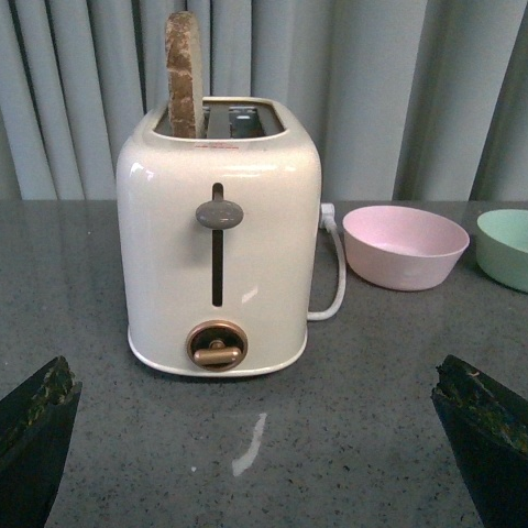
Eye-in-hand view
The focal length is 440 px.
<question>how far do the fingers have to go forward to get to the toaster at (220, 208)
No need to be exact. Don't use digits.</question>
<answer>twelve centimetres</answer>
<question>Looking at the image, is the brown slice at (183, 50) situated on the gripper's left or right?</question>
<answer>left</answer>
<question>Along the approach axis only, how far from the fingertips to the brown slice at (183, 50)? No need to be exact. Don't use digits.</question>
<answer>twenty-three centimetres</answer>
